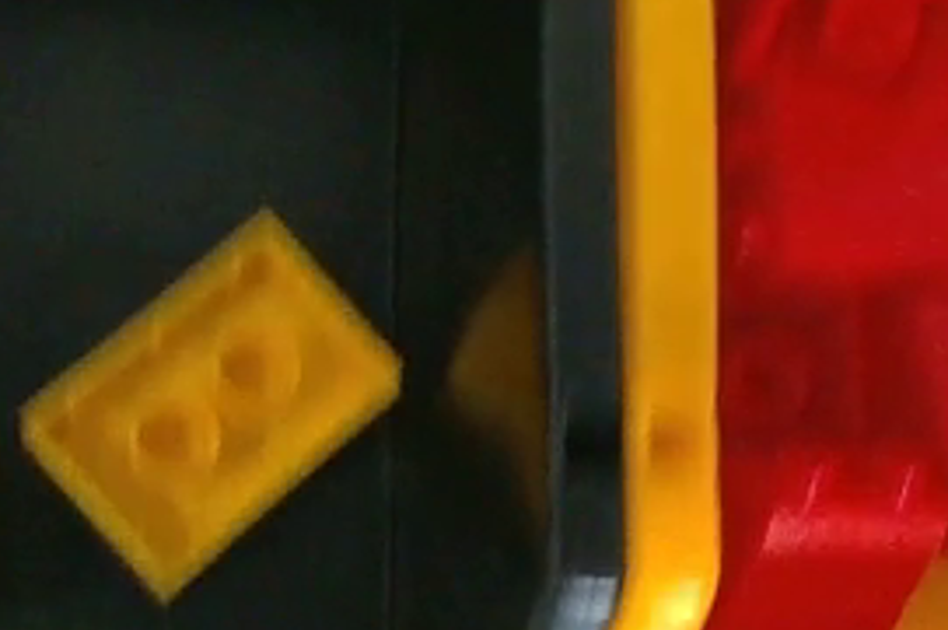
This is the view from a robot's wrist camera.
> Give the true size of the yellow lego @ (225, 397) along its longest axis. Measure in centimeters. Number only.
5.0
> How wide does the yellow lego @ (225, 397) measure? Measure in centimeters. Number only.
3.4
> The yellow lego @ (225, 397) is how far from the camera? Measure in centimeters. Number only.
20.5
